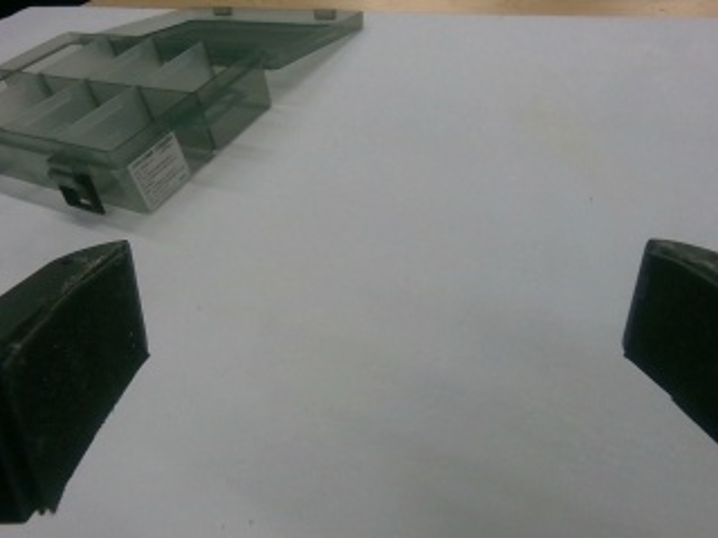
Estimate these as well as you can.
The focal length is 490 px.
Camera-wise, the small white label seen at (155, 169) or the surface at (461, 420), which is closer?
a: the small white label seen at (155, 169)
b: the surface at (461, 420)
b

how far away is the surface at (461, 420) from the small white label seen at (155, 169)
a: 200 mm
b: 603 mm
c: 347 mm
a

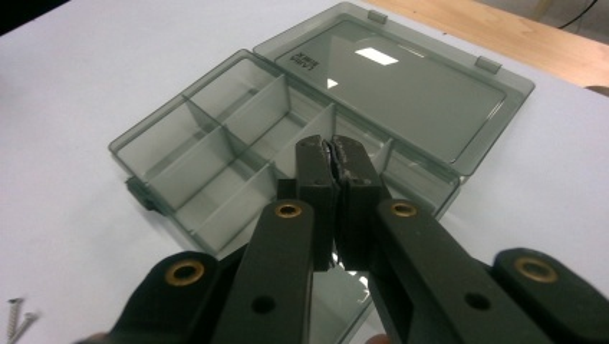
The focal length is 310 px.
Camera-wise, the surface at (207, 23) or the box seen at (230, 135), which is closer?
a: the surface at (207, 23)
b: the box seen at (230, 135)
b

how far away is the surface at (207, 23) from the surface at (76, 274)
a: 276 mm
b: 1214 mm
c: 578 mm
a

